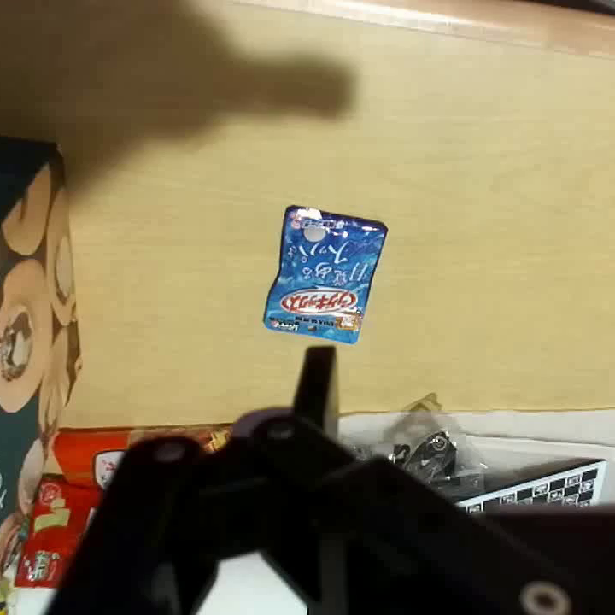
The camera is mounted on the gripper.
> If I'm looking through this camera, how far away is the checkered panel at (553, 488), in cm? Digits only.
72.6
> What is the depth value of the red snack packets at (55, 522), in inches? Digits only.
23.6
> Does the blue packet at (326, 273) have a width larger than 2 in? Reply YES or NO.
YES.
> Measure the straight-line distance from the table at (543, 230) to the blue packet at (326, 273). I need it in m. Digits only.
0.191
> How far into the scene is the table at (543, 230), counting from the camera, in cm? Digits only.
54.3
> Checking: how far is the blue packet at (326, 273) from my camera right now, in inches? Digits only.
20.7
